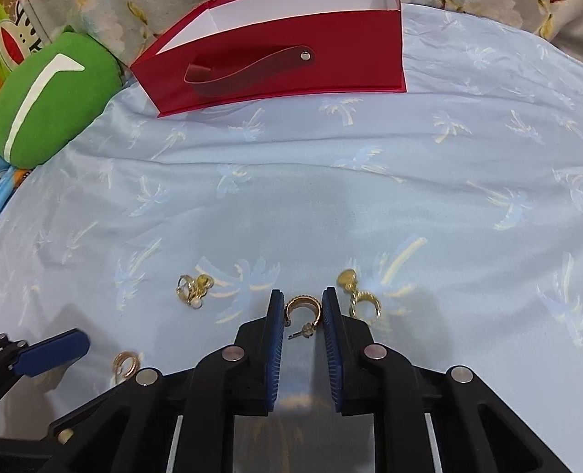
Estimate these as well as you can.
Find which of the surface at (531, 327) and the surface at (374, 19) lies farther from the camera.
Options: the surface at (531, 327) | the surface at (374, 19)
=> the surface at (374, 19)
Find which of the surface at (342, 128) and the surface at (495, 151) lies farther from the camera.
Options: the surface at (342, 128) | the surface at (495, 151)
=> the surface at (342, 128)
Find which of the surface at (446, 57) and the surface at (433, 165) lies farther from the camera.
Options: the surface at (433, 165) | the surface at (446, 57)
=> the surface at (446, 57)
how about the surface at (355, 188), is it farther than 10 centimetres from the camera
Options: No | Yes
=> Yes
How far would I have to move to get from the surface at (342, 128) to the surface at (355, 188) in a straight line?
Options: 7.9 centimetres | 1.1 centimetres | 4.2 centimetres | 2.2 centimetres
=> 7.9 centimetres
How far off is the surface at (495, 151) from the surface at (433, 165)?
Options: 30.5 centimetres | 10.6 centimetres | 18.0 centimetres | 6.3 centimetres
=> 6.3 centimetres
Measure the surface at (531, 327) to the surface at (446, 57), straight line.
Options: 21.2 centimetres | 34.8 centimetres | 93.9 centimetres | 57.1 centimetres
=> 34.8 centimetres
